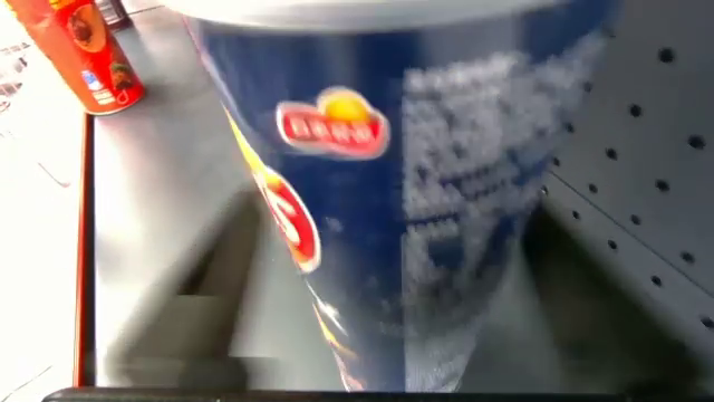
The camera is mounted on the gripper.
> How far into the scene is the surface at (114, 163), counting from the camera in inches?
13.7 inches
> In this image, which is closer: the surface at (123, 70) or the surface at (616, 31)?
the surface at (616, 31)
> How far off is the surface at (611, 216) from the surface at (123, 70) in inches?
18.3 inches
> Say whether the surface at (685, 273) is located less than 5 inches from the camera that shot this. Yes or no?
no
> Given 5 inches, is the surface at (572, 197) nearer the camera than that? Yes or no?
no
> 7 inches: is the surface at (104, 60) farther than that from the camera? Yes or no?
yes
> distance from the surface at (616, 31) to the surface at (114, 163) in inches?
15.6 inches
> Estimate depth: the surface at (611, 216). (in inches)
7.5 inches
